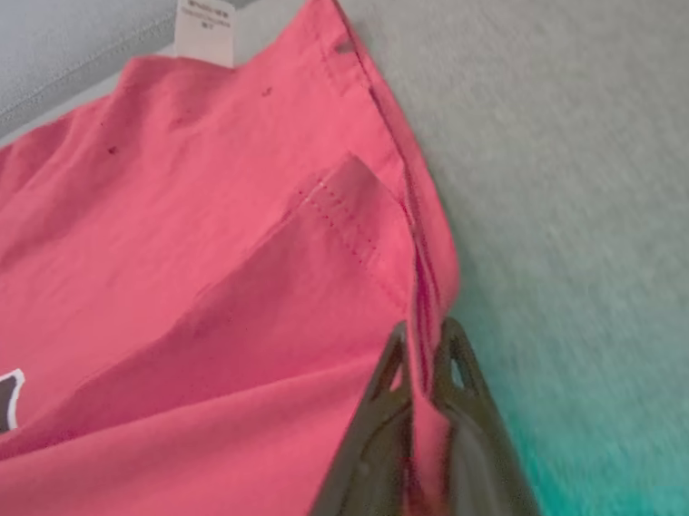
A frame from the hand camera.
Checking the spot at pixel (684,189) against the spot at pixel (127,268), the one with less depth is the spot at pixel (684,189).
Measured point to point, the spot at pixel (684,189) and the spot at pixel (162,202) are 8 in apart.
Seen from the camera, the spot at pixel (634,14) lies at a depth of 6 in.
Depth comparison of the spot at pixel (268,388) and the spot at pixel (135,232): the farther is the spot at pixel (135,232).
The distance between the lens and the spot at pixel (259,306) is 5 in.
